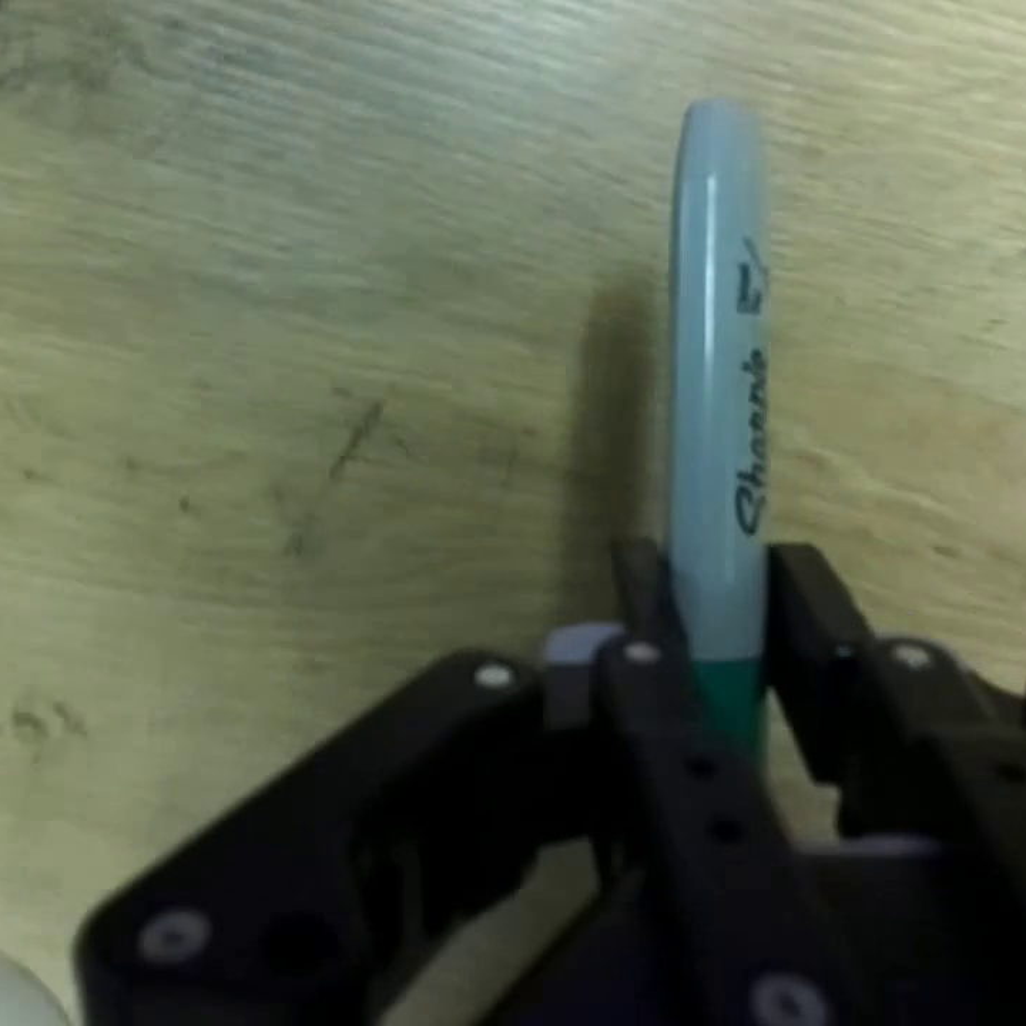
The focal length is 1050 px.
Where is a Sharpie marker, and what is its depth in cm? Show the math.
Pixel: (717, 356)
Opposite edges: (665, 429), (765, 430)
Size in pixels = sqrt((765 - 665)**2 + (430 - 429)**2) = 100 px
Actual size ~ 1.5 cm
Depth = focal length * actual size / size in pixels = 1050 * 1.5 / 100 = 15.8 cm
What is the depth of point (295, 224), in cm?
22.9
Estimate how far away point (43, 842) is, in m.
0.26
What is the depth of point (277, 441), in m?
0.24
